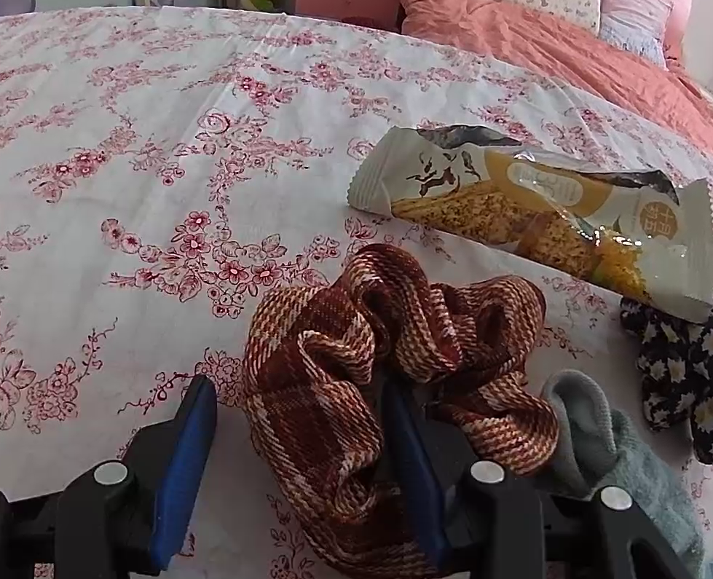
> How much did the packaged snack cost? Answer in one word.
Unknown
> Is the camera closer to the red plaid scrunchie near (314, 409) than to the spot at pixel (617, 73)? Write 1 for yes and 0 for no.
1
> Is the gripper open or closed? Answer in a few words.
It is open.
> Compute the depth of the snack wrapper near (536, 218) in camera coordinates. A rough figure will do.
152 mm
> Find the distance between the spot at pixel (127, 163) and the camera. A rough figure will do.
184 mm
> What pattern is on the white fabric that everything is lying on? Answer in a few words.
Red and pink flowers
